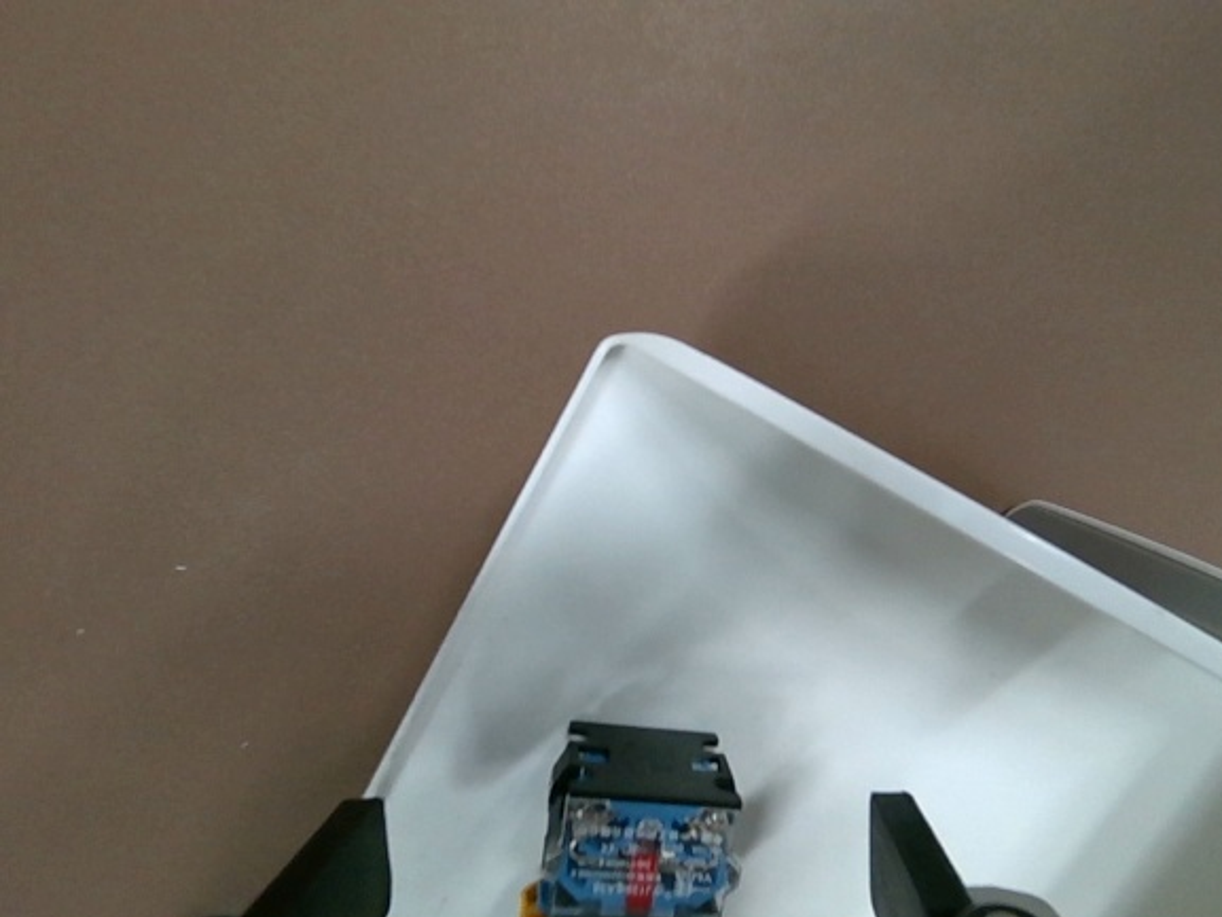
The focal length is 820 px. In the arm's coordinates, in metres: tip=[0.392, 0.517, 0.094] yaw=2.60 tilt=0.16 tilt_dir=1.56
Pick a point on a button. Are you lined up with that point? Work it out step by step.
Button: at (642, 856)
Spot straight below the gripper: (629, 809)
Offset right in the picture ≈ 0.002 m
Offset up in the picture ≈ -0.001 m
Picture right, in the arm's axes = (cos(yaw), sin(yaw)) = (cos(2.60), sin(2.60)) = (-0.857, 0.516)
Picture up, in the arm's axes = (-sin(yaw), cos(yaw)) = (-0.516, -0.857)
Move = offset right · picture right + offset up · picture up = 0.002 · (-0.857, 0.516) + (-0.001) · (-0.516, -0.857) = (-0.001, 0.002) m
Goal = tip + move = (0.392, 0.517) + (-0.001, 0.002) = (0.391, 0.519) m
Distance to move = √((-0.001)² + 0.002²) = 0.002 m
Lined up (within 0.02 m)? 0.002 < 0.02, so yes
